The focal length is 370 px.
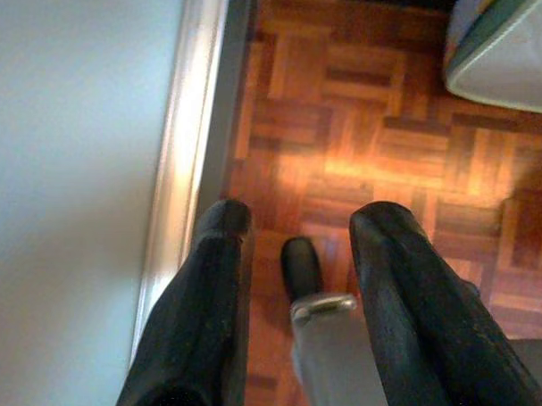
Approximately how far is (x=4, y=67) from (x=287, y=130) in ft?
1.57

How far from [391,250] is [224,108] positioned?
0.52 m

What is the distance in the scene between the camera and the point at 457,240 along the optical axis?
66.7cm

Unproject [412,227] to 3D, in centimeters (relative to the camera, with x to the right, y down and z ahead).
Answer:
(3.2, 0.6, 8.2)

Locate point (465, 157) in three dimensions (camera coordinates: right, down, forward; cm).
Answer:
(35.9, -8.4, 66.3)

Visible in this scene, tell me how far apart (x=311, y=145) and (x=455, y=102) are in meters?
0.28

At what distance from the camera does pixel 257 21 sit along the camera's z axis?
0.66 m

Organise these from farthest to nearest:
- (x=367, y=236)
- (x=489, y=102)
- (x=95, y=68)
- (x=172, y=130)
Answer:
(x=489, y=102), (x=172, y=130), (x=95, y=68), (x=367, y=236)

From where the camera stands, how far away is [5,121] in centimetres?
23.8

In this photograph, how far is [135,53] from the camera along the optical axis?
0.40m

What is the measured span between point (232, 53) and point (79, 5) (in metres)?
0.30

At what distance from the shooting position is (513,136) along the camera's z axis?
0.66 m

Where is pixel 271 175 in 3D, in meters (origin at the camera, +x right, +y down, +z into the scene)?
(0.000, -0.051, 0.667)

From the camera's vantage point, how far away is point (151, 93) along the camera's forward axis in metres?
0.46

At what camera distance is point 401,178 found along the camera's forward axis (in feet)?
2.19

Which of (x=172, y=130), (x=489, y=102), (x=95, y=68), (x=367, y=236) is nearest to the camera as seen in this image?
(x=367, y=236)

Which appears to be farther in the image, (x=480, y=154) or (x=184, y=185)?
(x=480, y=154)

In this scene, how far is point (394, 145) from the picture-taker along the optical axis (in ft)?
2.18

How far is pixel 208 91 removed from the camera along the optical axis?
0.56 m

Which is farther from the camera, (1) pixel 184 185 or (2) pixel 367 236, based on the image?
(1) pixel 184 185

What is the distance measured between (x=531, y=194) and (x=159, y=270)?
666 mm

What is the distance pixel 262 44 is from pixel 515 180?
531 millimetres

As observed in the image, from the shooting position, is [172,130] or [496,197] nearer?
[172,130]
